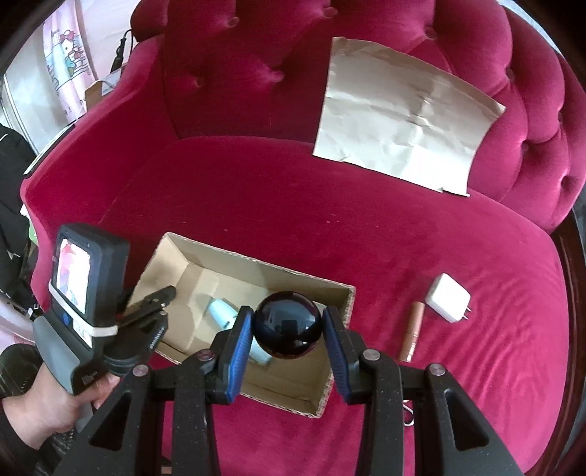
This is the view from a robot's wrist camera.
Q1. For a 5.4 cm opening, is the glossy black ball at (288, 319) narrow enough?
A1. yes

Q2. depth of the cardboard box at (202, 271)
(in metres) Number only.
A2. 0.275

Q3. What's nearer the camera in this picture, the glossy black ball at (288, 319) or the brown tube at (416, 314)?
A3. glossy black ball

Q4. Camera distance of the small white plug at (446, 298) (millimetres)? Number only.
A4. 218

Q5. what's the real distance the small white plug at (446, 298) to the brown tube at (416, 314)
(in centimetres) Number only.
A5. 4.5

